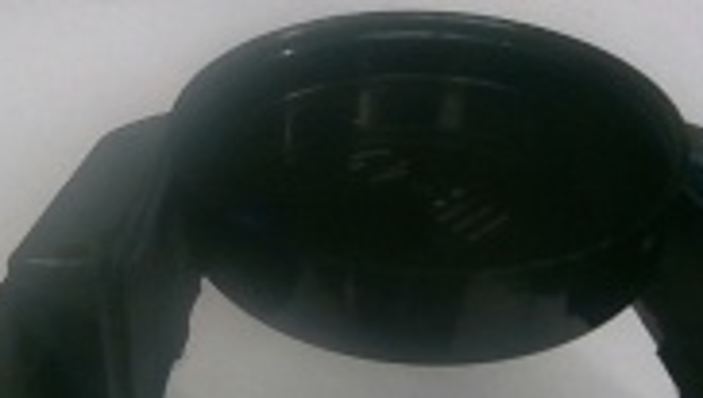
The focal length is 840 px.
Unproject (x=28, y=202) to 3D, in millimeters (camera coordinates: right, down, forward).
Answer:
(-64, 1, 166)

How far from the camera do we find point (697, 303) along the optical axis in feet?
0.28

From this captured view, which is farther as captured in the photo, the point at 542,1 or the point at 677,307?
the point at 542,1

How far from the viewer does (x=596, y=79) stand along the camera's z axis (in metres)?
0.09

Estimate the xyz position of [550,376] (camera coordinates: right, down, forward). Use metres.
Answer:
(0.039, 0.035, 0.169)

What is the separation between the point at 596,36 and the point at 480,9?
3.5 centimetres

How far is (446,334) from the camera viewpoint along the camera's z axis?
75 millimetres

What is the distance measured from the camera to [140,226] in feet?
0.25

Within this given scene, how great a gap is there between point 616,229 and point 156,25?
0.15m

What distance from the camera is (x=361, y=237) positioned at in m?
0.09

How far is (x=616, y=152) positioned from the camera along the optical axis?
9.2cm

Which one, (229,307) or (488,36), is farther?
(229,307)

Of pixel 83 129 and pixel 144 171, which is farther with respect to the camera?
pixel 83 129

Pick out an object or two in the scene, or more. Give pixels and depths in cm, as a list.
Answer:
- black lid (434,179): 9.1 cm

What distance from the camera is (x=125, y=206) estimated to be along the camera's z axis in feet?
0.25

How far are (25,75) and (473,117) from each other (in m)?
0.13

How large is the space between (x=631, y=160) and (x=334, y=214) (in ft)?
0.11

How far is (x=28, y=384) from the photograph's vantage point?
6.5 cm
